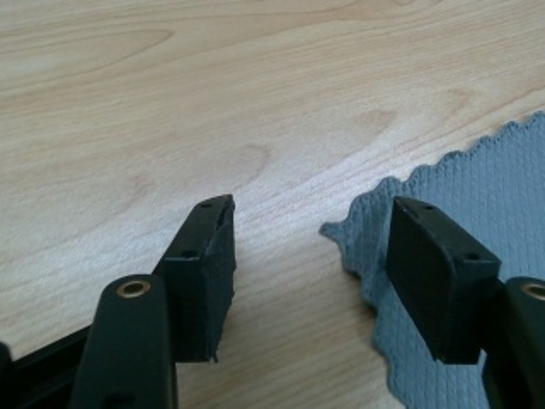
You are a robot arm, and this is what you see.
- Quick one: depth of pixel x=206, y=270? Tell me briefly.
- Measured from the camera, pixel x=206, y=270 is 71 mm away.
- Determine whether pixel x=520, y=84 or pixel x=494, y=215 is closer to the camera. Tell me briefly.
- Between pixel x=520, y=84 and pixel x=494, y=215, the lens is nearest to pixel x=494, y=215.
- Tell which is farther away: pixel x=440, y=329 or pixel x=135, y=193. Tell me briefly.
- Between pixel x=440, y=329 and pixel x=135, y=193, the one lying at greater depth is pixel x=135, y=193.
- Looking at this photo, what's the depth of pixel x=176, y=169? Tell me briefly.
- Pixel x=176, y=169 sits 124 mm from the camera.
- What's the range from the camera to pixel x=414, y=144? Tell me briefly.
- Looking through the camera, pixel x=414, y=144 is about 135 mm away.
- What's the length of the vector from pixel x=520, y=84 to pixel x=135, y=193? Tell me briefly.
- The straight-line distance between pixel x=520, y=84 and pixel x=135, y=193 is 157 mm.
